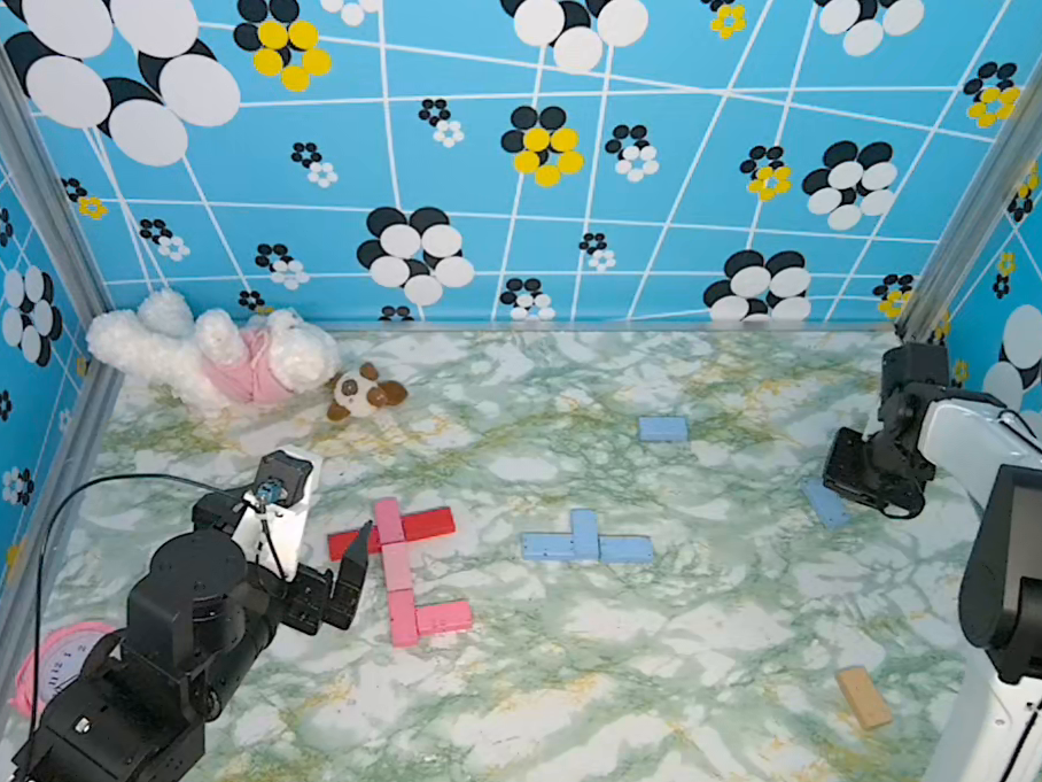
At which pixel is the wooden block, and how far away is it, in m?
(862, 691), 0.883 m
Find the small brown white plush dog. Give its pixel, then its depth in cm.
(365, 389), 111.1 cm
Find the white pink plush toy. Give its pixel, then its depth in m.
(170, 356), 1.065 m
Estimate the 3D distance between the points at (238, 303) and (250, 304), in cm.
1.9
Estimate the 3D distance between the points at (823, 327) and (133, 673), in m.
1.093
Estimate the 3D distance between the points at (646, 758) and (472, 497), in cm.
35.4
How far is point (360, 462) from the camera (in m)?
1.077
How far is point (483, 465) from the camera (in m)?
1.076
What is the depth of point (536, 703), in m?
0.888
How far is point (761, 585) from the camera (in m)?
0.972
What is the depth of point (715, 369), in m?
1.182
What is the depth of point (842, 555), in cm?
99.7
